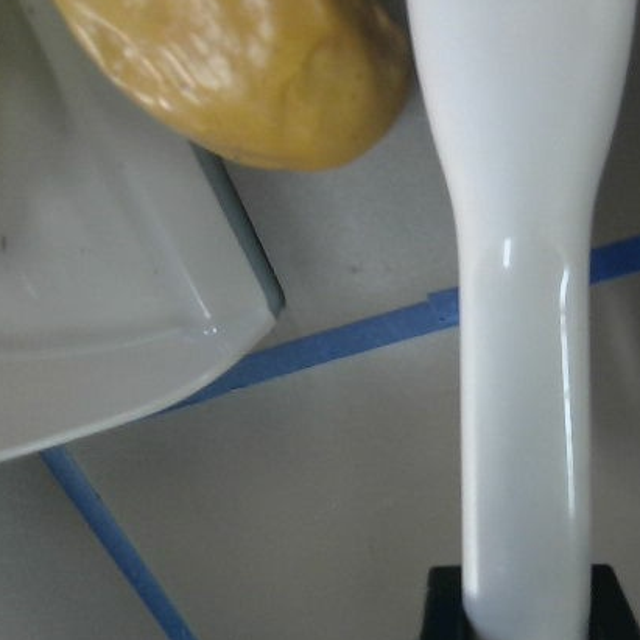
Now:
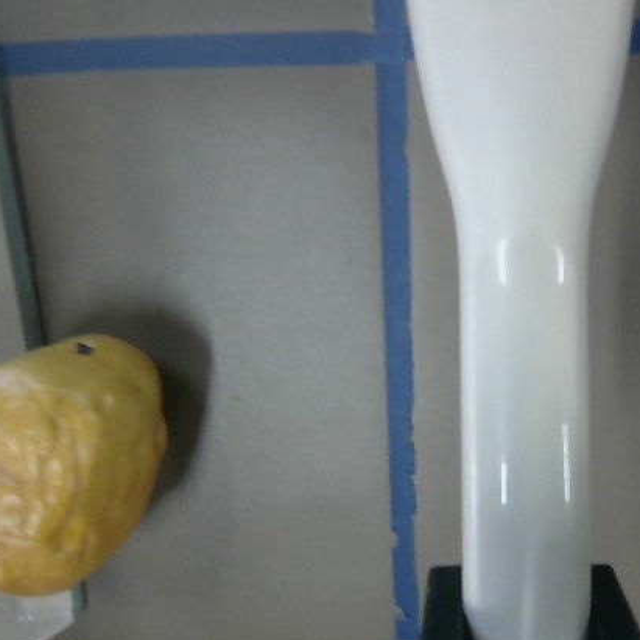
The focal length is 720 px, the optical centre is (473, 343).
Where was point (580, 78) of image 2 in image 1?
moved
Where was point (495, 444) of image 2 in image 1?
moved
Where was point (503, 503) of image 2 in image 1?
moved
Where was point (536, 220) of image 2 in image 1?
moved
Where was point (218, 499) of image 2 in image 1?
hidden
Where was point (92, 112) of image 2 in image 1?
out of view
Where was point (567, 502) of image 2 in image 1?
moved
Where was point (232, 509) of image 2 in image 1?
hidden
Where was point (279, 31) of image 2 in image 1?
out of view
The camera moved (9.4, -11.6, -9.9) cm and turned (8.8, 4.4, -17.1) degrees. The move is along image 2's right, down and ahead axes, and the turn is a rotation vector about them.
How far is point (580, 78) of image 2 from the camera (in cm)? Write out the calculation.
Same point in image 1: it moved, so can't triangulate
Depth ≈ 12.0 cm
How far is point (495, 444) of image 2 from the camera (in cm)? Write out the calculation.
Same point in image 1: it moved, so can't triangulate
Depth ≈ 12.6 cm
